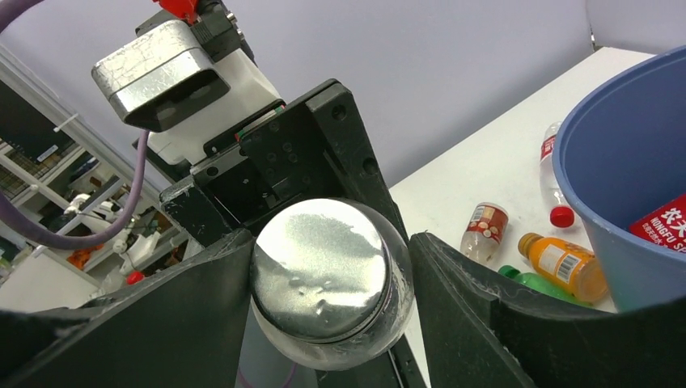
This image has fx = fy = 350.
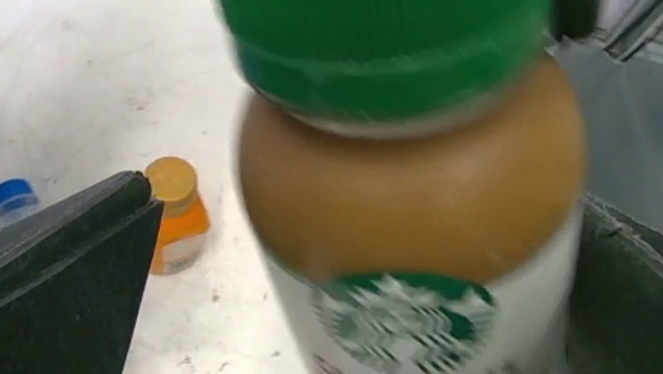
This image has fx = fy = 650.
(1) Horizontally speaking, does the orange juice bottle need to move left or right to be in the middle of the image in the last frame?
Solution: right
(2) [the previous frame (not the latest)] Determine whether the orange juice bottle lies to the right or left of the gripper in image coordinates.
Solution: right
